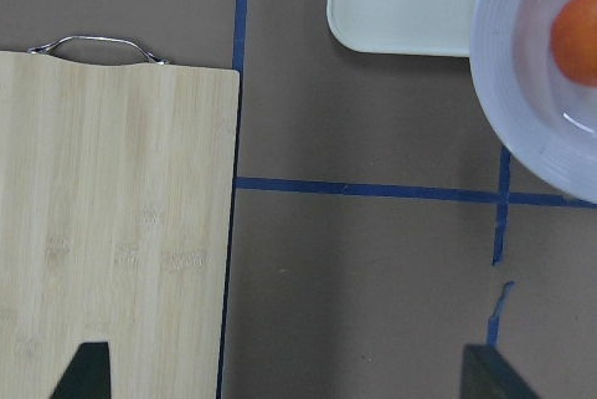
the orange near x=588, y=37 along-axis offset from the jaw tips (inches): 9
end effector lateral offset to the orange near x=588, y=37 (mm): right by 218
